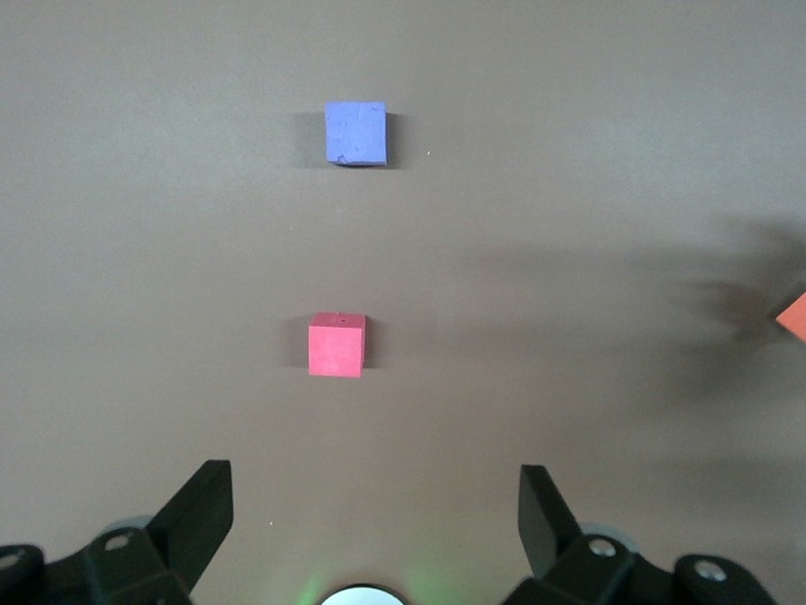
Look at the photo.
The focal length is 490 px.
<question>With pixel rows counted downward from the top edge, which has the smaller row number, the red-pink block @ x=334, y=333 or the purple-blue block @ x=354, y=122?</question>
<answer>The purple-blue block.</answer>
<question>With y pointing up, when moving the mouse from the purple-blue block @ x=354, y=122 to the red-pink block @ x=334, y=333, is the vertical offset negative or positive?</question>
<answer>Negative.</answer>
